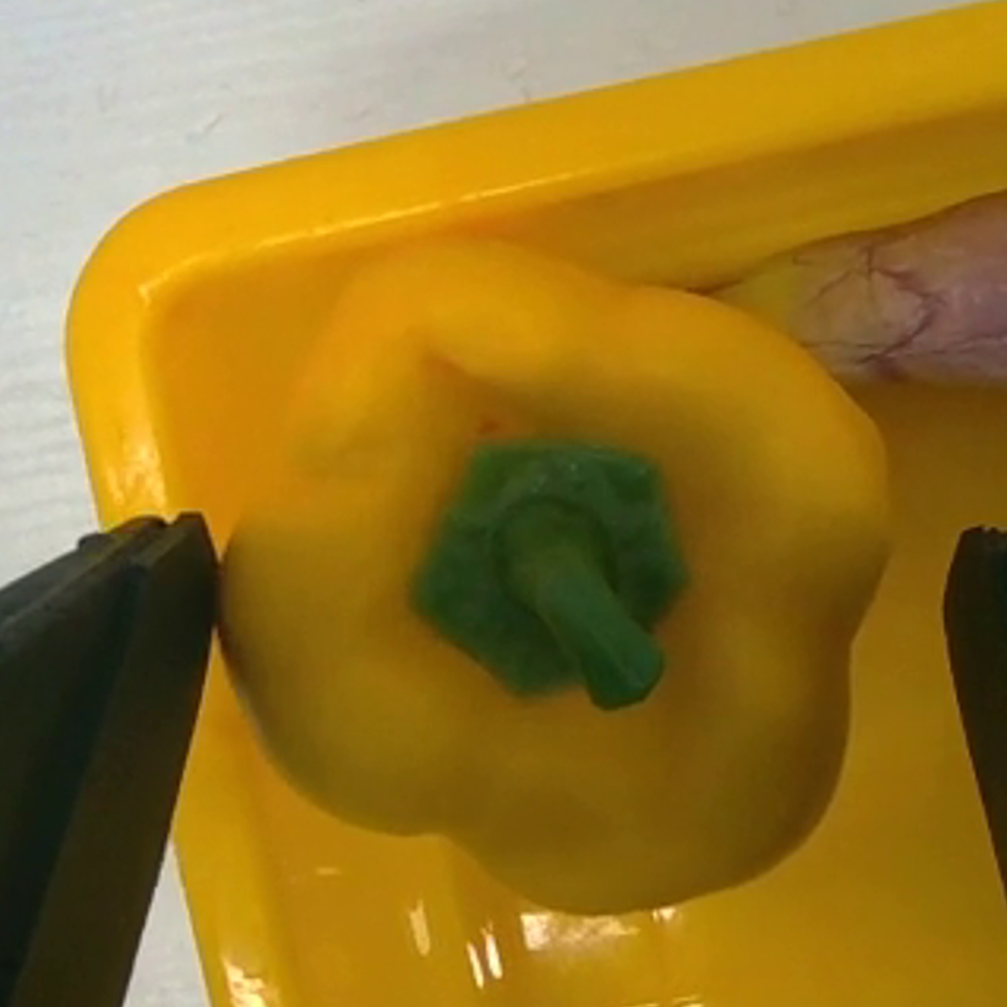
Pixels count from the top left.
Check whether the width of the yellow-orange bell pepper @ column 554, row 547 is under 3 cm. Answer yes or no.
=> No.
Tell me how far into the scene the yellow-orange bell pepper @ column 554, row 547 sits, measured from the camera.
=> 13.6 cm.
